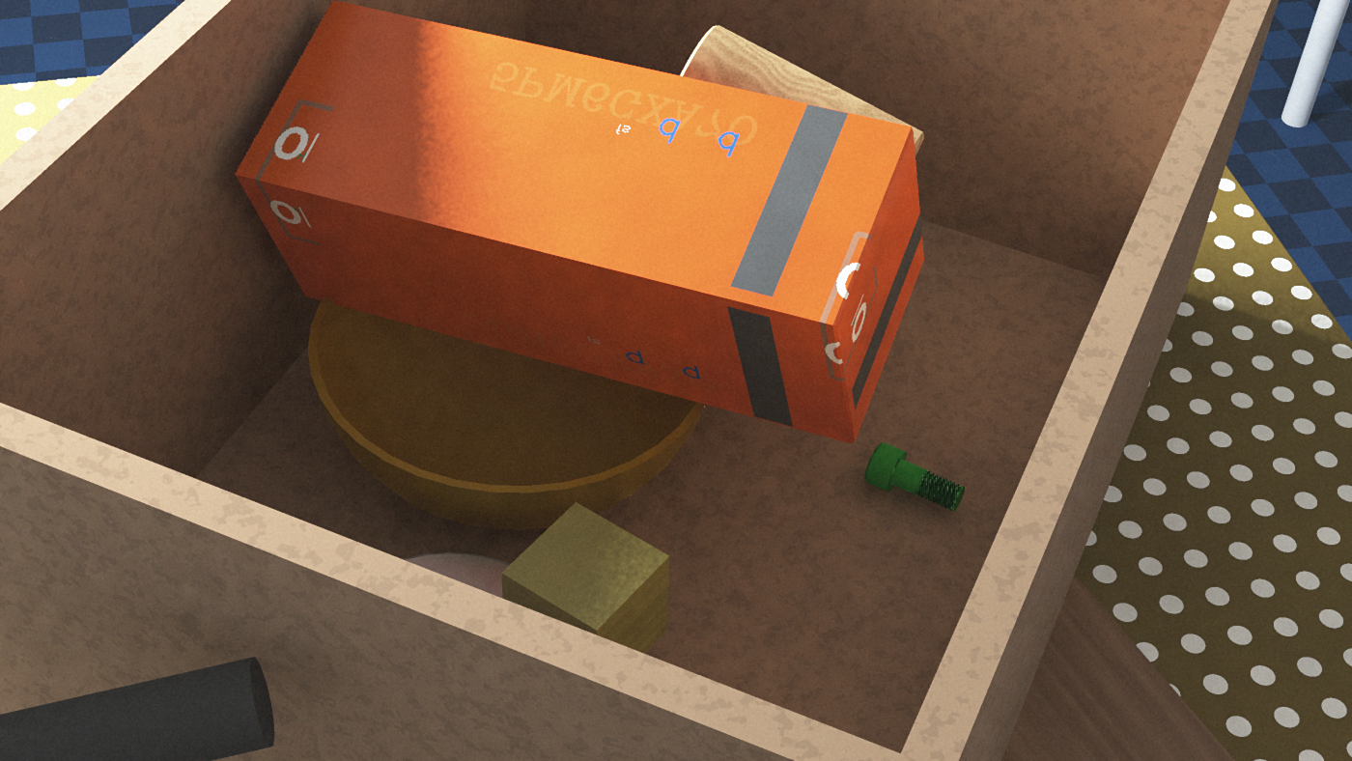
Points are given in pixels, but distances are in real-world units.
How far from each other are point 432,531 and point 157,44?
0.190 meters

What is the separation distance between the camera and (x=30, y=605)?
0.532 metres

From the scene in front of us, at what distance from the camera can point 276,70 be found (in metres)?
0.668

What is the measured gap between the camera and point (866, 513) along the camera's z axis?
0.718 m

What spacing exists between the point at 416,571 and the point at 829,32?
39.0 cm

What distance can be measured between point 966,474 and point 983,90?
0.153m

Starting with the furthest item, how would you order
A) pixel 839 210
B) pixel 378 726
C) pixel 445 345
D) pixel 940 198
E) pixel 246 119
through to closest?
1. pixel 940 198
2. pixel 445 345
3. pixel 246 119
4. pixel 839 210
5. pixel 378 726

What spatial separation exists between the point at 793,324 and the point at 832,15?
0.771 ft

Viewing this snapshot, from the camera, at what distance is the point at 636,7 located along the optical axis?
82.6 centimetres

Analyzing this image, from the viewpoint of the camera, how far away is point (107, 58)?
214.5 cm

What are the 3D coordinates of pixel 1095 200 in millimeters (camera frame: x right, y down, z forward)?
(162, -70, 795)

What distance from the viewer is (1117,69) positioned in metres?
0.754

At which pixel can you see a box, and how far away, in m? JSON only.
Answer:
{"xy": [594, 214], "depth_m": 0.615}

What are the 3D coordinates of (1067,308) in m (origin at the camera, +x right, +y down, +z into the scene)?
(0.153, -0.028, 0.803)

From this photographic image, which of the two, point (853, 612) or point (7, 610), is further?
point (853, 612)

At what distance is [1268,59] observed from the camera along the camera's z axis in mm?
2283

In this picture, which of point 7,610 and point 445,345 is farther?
point 445,345

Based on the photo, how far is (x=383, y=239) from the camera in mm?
645
